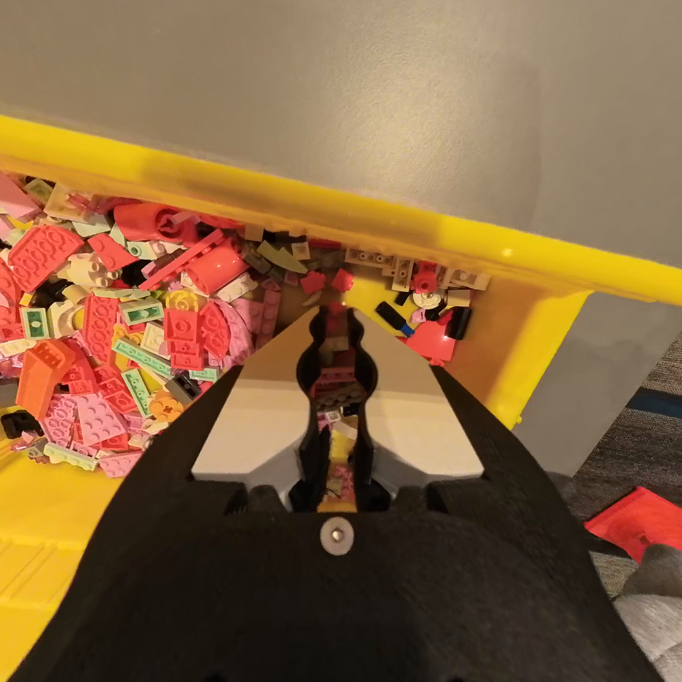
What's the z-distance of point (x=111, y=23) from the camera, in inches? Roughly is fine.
4 inches
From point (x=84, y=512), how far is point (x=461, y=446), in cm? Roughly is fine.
23 centimeters
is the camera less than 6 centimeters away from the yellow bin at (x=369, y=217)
yes
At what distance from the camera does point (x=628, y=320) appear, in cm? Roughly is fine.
16 centimeters
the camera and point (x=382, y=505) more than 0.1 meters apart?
yes
